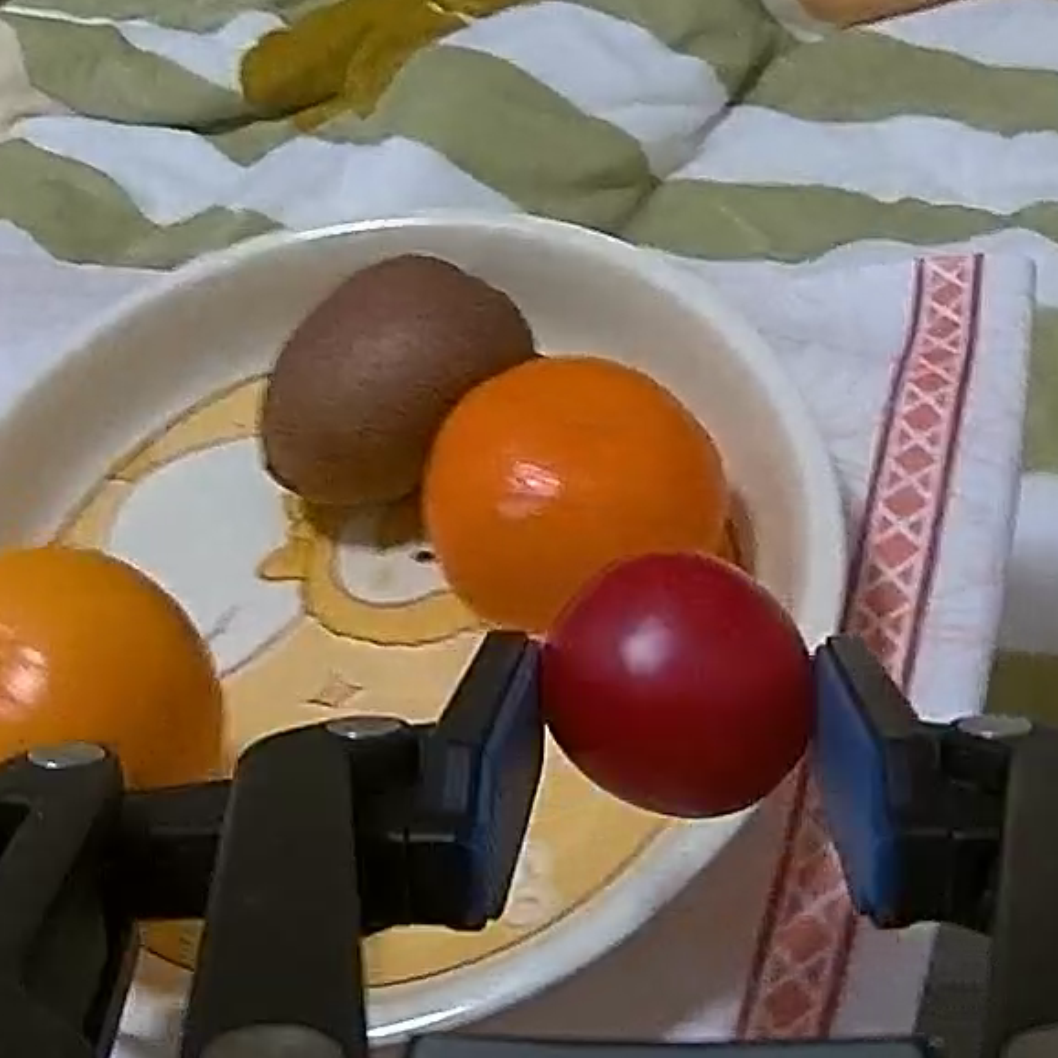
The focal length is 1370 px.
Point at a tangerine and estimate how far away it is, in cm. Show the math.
Location: (561, 467)
Edge pixels: (431, 544), (695, 423)
Size in the image = √((695 − 431)² + (544 − 423)²) = 290 px
Physical size ≈ 5.5 cm
Depth = focal length × physical size ÷ size in the image = 1370 × 5.5 ÷ 290 = 26.0 cm
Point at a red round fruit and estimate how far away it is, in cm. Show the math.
Location: (672, 683)
Edge pixels: (582, 590), (776, 784)
Size in the image = √((776 − 582)² + (784 − 590)²) = 274 px
Physical size ≈ 2.9 cm
Depth = focal length × physical size ÷ size in the image = 1370 × 2.9 ÷ 274 = 14.5 cm
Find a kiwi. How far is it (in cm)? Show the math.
Location: (368, 377)
Edge pixels: (284, 488), (472, 276)
Size in the image = √((472 − 284)² + (488 − 276)²) = 283 px
Physical size ≈ 6.1 cm
Depth = focal length × physical size ÷ size in the image = 1370 × 6.1 ÷ 283 = 29.5 cm
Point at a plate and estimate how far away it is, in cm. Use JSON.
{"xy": [134, 451], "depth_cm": 31.2}
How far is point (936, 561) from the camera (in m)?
0.274
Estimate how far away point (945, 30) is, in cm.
74.5
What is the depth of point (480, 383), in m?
0.280
